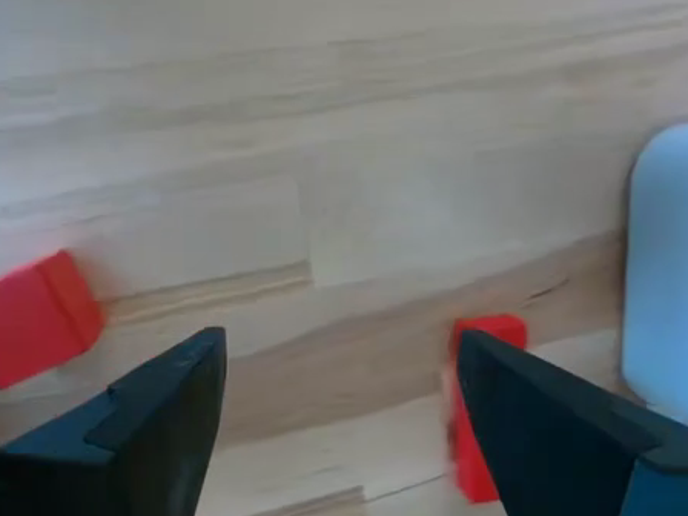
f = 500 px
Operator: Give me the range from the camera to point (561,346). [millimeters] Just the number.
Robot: 226
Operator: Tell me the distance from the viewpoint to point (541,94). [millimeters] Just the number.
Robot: 203
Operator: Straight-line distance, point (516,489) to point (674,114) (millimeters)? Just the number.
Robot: 199
